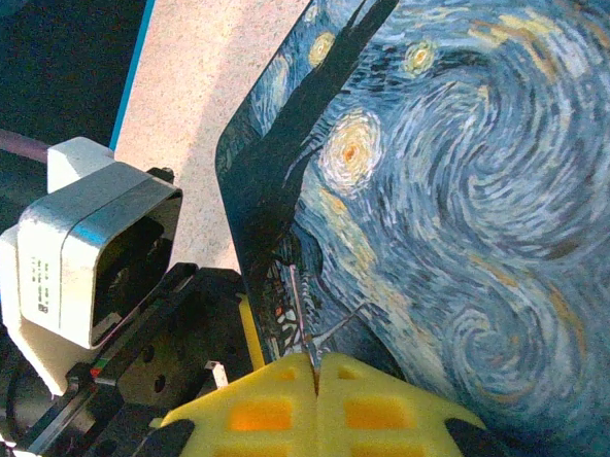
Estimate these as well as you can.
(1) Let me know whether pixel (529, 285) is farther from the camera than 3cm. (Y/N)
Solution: Y.
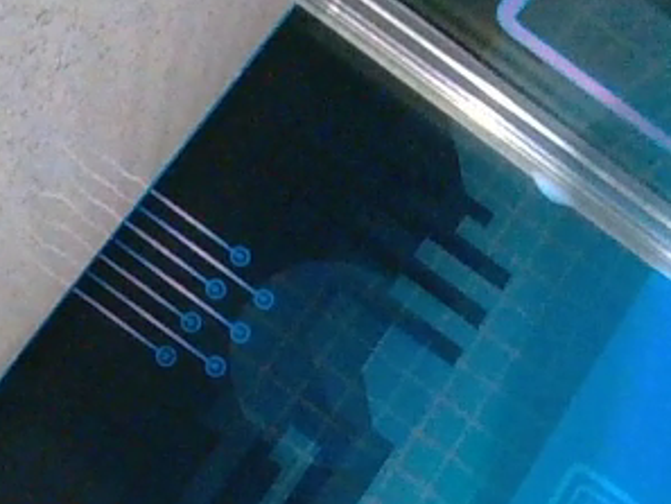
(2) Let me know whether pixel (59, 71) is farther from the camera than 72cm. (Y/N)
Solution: N.
